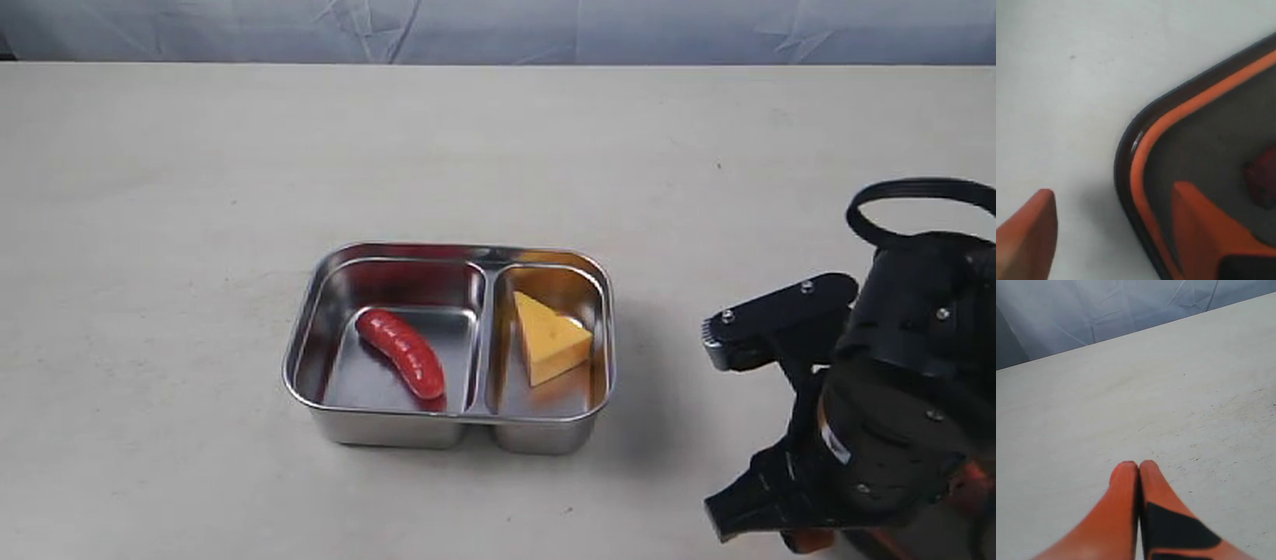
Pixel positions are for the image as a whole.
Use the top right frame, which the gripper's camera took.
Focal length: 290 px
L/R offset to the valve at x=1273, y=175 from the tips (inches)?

3.7 in to the right, approximately.

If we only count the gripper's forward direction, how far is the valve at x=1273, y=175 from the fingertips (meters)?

About 0.052 m.

